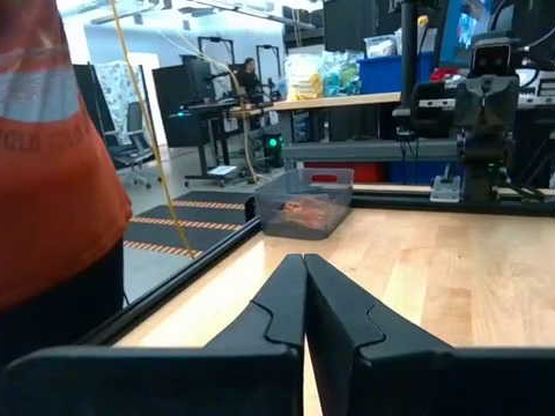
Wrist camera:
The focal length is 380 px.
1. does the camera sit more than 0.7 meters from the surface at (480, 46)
No.
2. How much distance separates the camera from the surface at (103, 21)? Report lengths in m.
5.34 meters, roughly.
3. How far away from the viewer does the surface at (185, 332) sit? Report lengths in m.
Somewhere near 0.42 meters.
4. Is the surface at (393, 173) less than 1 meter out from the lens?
No.
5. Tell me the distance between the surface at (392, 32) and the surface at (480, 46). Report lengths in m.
Straight line: 2.34 meters.
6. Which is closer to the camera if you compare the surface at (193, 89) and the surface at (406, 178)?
the surface at (406, 178)
